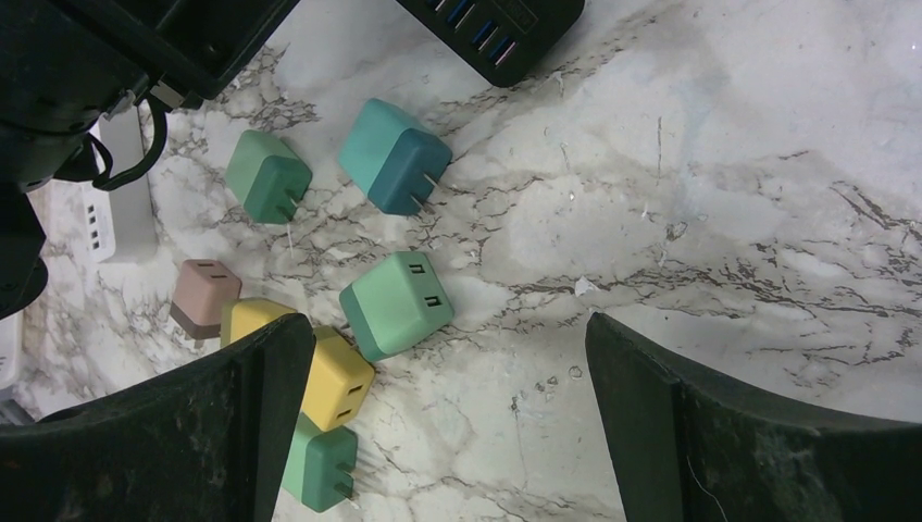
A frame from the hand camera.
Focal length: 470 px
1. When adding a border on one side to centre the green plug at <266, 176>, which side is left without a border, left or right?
right
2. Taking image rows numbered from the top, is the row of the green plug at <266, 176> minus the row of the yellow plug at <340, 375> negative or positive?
negative
